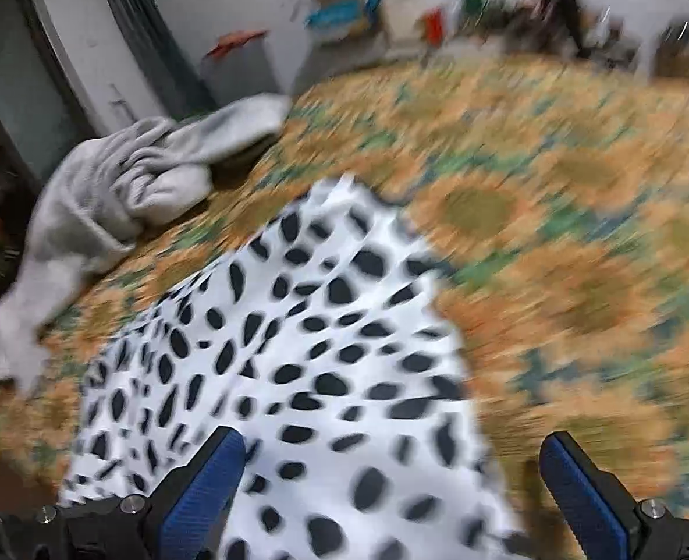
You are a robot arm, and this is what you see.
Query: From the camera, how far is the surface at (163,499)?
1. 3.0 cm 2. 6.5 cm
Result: 2. 6.5 cm
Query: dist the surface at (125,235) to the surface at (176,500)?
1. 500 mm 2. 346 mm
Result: 2. 346 mm
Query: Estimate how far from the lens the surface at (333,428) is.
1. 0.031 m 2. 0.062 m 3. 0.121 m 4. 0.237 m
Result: 3. 0.121 m
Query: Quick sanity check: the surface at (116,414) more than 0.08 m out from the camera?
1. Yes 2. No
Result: 1. Yes
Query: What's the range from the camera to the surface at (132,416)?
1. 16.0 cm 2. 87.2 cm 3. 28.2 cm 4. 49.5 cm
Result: 1. 16.0 cm
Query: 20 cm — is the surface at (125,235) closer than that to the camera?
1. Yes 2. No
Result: 2. No
